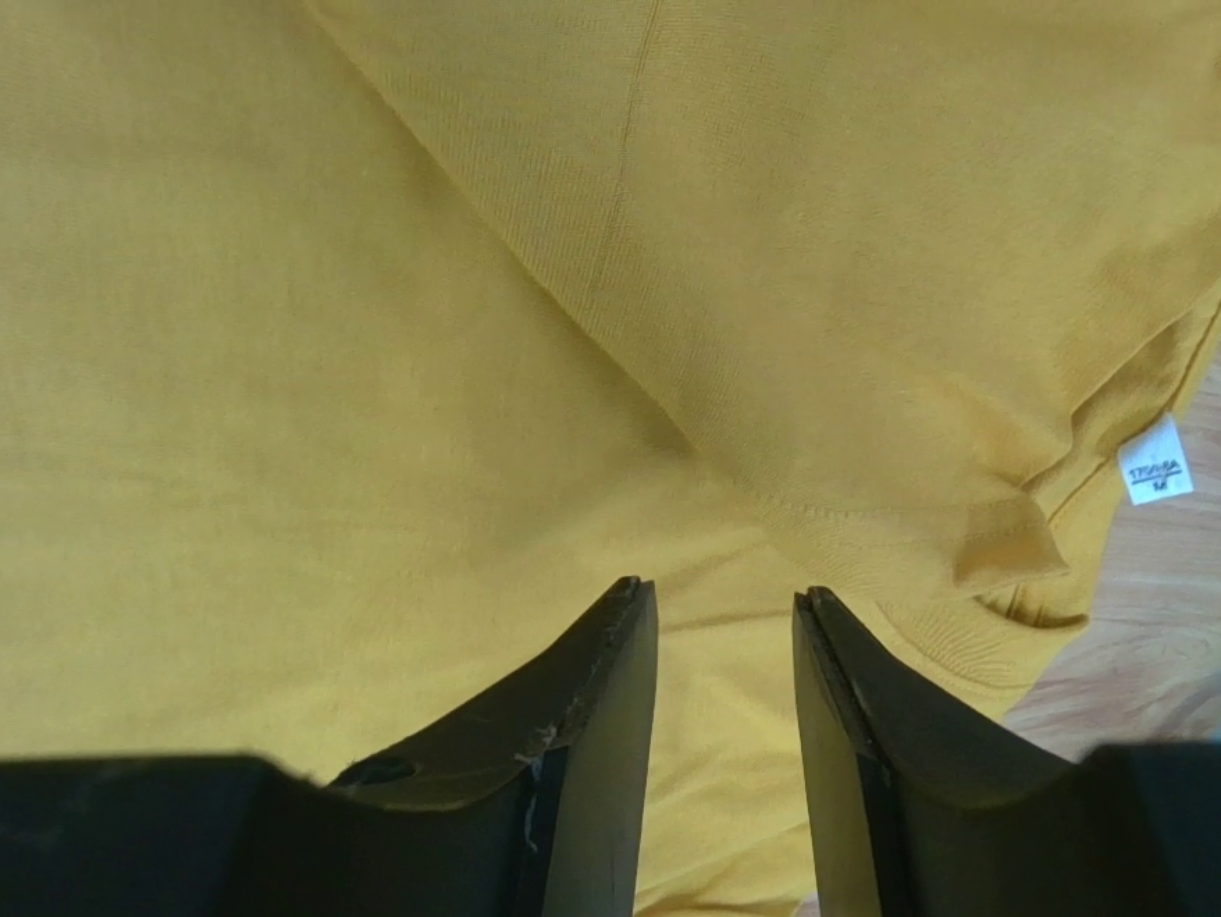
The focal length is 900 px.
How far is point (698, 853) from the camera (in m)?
0.253
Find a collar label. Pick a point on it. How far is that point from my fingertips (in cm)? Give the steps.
Where the fingertips would meet: pixel (720, 601), depth ≈ 14.9 cm
Collar label: pixel (1154, 465), depth ≈ 20.8 cm
Ahead = object depth - fingertip depth = 20.8 - 14.9 = 5.9 cm
Right of the fingertips ≈ 10.1 cm
Down from the fingertips ≈ -2.5 cm
Straight-line distance = √(ahead² + right² + down²) = √(5.9² + 10.1² + (-2.5)²) = 12.0 cm
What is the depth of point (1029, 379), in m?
0.191
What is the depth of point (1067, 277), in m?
0.180
